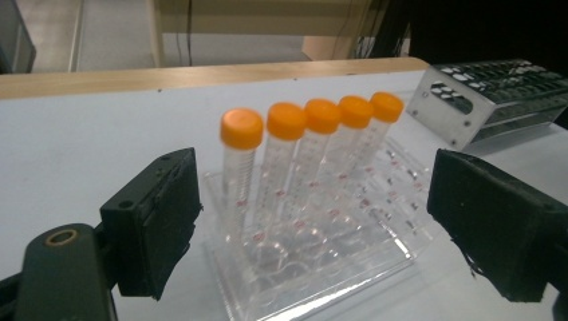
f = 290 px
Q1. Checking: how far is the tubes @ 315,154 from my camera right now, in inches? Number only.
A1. 6.7

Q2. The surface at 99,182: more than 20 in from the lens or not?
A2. No.

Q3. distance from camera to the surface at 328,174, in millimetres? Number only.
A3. 196

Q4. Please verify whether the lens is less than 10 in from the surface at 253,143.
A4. Yes.

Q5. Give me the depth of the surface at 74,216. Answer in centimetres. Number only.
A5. 21.6

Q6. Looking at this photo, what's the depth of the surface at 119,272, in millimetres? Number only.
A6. 66

